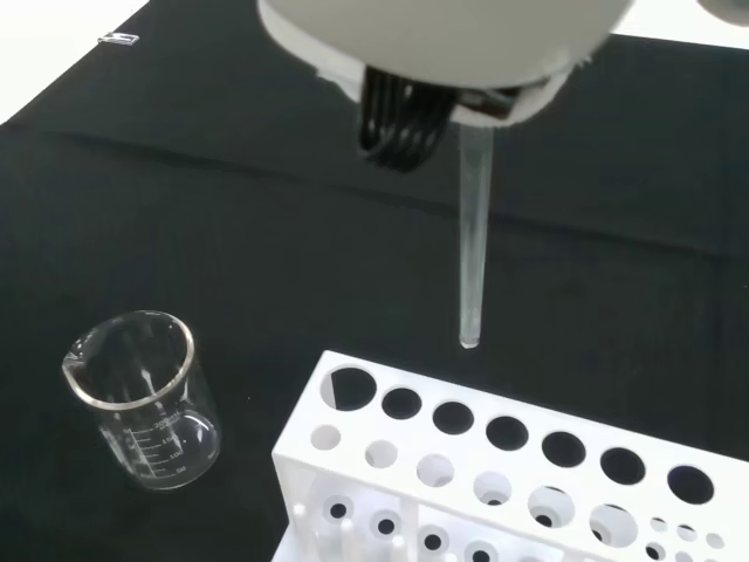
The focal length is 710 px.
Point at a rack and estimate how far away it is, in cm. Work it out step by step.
Pixel: (492, 463)
Endpoints: (272, 456), (725, 456)
Size in the image = 725 - 272 = 453 px
True size: about 22.7 cm
Distance from the camera = focal length * true size / size in the image = 710 * 22.7 / 453 = 35.6 cm
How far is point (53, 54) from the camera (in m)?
0.852
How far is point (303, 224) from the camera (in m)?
0.627
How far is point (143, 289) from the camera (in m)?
0.579
